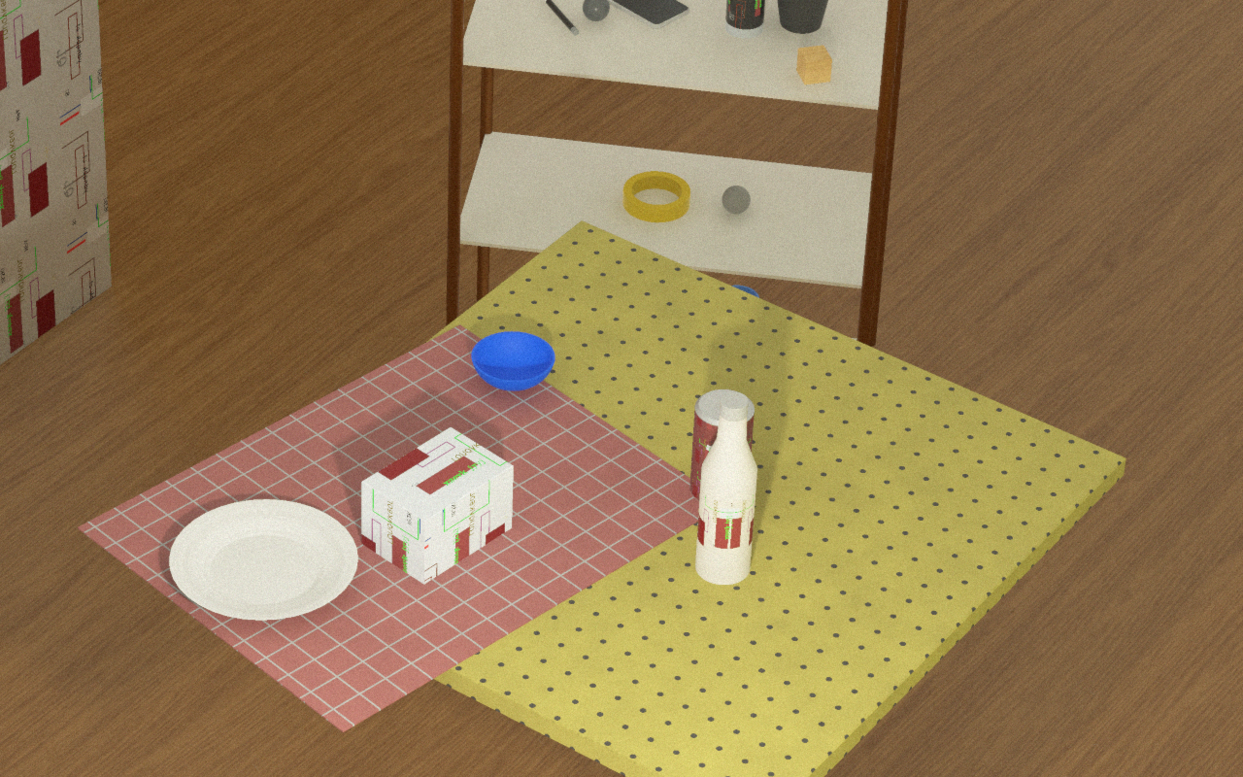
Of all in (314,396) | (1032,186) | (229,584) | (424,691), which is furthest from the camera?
(1032,186)

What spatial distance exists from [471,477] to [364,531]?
0.135m

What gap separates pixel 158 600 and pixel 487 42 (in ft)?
3.040

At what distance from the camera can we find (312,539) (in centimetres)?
444.1

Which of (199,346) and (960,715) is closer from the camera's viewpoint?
(960,715)

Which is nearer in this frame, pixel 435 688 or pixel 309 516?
pixel 309 516

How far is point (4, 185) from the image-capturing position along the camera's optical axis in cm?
603.4

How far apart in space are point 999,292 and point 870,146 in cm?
44.7

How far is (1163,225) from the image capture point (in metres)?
6.624

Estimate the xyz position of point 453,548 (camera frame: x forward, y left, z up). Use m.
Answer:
(4.412, 0.182, -0.174)

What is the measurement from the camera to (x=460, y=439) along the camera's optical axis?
14.634ft

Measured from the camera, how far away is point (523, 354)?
4718 millimetres

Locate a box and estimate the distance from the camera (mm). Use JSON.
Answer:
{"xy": [437, 505], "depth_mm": 4368}

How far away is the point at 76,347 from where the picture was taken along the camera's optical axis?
625.1 centimetres

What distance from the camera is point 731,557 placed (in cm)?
440.0

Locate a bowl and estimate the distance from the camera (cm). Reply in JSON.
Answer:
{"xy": [513, 360], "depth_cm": 471.7}

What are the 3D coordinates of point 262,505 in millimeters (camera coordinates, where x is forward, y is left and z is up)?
(4470, 396, -129)

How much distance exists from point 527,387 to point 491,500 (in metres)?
0.263

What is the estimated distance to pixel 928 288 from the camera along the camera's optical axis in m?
6.459
